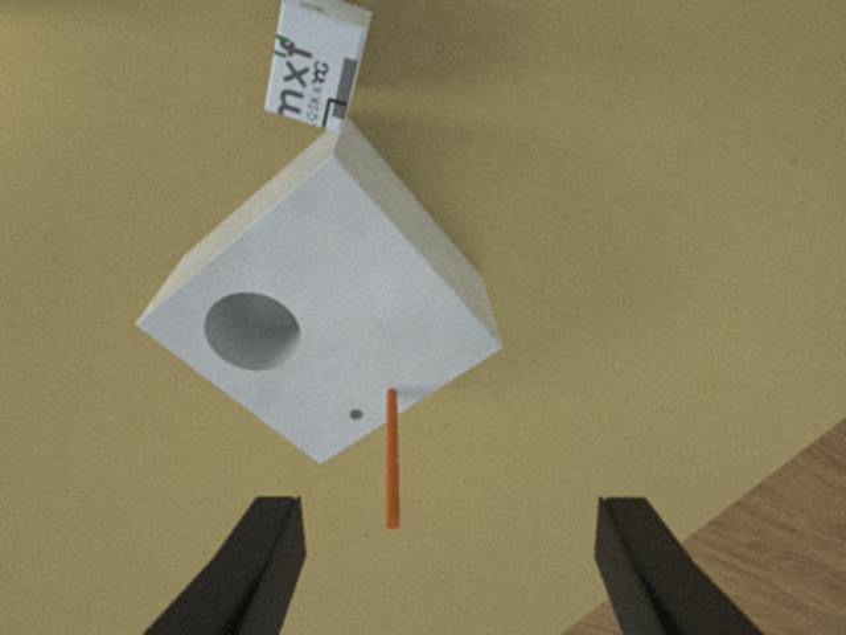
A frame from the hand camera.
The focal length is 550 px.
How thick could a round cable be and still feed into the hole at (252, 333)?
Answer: 34 millimetres
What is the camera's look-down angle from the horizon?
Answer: 58°
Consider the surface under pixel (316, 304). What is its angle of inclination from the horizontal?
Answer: 0°
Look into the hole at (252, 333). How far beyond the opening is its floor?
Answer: 29 millimetres
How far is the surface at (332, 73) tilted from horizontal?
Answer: 0°
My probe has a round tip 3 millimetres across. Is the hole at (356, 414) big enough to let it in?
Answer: yes
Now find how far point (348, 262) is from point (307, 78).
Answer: 61 millimetres
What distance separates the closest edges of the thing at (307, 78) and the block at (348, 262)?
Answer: 10 millimetres
